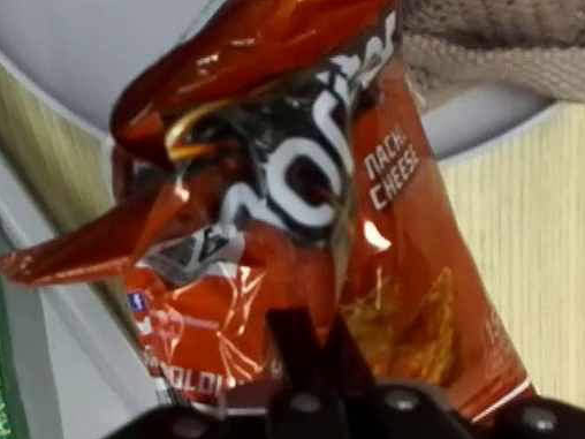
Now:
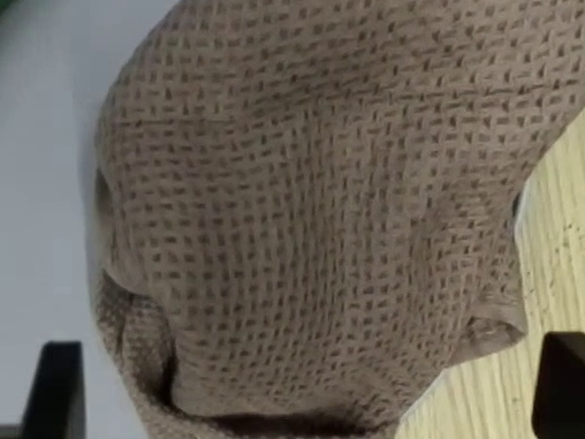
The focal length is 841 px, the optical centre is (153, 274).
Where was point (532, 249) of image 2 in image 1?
out of view
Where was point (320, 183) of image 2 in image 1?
out of view
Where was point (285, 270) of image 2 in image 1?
out of view
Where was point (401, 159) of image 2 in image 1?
out of view
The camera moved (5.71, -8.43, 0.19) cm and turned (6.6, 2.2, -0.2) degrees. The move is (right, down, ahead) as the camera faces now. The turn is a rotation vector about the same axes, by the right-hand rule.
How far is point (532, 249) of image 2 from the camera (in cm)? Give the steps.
Match in image 1: out of view, so can't triangulate
Estimated depth ~ 27.6 cm
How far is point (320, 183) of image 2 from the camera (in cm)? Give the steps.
Match in image 1: out of view, so can't triangulate
Estimated depth ~ 21.8 cm
